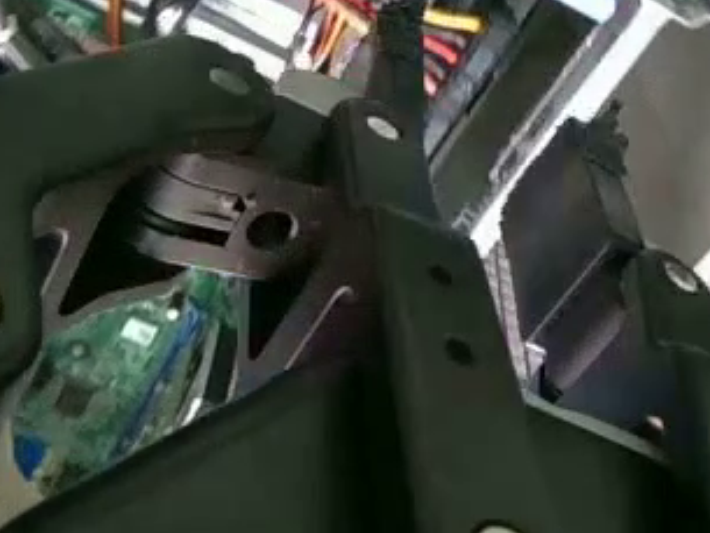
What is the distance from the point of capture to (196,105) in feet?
0.330

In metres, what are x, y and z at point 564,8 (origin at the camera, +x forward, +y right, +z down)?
(0.169, 0.040, -0.049)

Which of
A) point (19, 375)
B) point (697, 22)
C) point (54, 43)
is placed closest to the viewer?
point (19, 375)

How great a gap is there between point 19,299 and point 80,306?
0.028 meters

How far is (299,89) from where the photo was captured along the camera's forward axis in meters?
0.119

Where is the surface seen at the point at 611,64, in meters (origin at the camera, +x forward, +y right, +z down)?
(0.174, 0.050, -0.039)

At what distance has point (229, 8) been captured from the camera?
1.085ft

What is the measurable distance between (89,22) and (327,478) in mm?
293

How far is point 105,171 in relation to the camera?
0.289ft

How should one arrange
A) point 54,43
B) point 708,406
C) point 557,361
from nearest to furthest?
point 708,406 < point 557,361 < point 54,43

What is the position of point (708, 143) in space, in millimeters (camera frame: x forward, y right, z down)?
(238, 94, -33)

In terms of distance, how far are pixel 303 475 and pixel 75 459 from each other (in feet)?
1.373

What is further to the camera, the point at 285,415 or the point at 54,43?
the point at 54,43

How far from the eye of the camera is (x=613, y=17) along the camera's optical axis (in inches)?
6.77

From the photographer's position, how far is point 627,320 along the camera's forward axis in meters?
0.112

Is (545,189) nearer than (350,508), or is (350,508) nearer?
(350,508)

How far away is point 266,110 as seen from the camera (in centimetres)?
10.7

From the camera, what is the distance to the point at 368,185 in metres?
0.102

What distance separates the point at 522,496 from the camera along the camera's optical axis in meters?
0.071

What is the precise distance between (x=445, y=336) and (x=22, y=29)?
21.8cm

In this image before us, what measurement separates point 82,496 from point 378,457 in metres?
0.023

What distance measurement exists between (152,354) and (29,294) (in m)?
0.354
